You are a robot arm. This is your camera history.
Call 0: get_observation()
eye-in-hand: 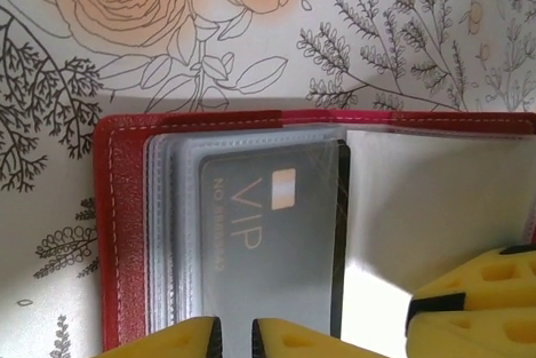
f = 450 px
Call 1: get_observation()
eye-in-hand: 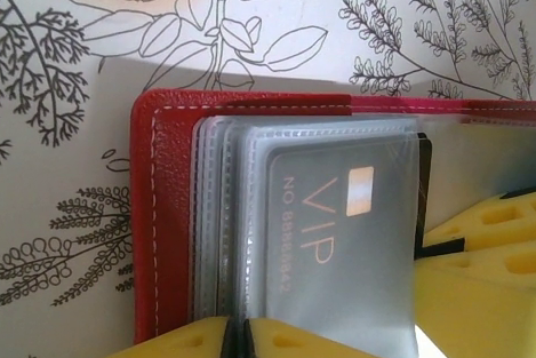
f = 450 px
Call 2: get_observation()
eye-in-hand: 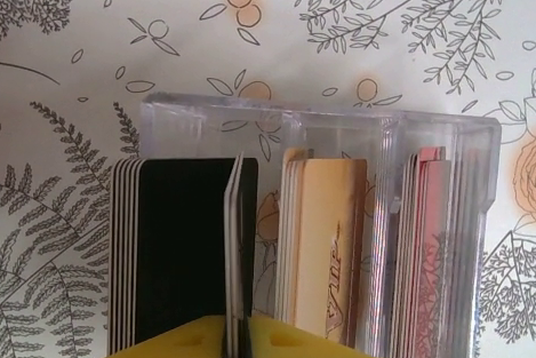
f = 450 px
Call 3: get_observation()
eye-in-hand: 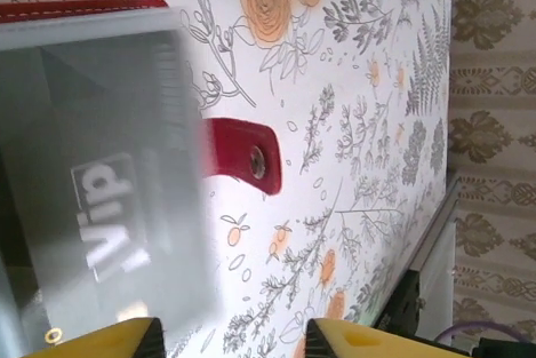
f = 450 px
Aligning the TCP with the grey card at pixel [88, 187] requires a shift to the left.
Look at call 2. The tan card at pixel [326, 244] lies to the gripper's right.
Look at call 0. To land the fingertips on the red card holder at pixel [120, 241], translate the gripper three centimetres to the left, one centimetre up and two centimetres forward.
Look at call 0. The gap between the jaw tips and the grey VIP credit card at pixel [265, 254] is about four centimetres.
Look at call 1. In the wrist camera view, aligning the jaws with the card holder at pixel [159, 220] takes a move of one centimetre to the left and three centimetres up.
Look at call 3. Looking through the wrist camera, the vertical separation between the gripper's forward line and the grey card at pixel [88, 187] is two centimetres up.
